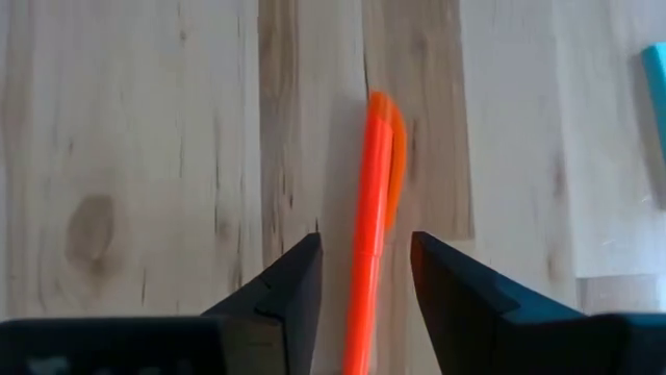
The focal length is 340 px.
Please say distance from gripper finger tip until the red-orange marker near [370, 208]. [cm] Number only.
2.4
